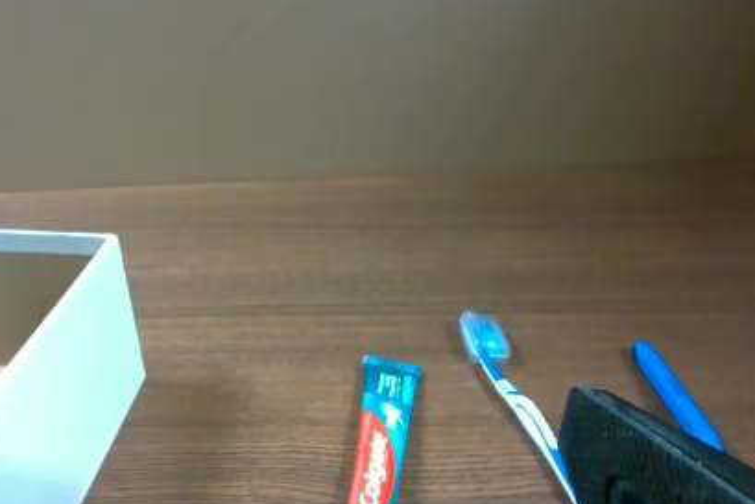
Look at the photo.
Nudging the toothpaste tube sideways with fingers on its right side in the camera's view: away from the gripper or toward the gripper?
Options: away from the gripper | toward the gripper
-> toward the gripper
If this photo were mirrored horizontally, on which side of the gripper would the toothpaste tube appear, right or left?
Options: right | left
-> left
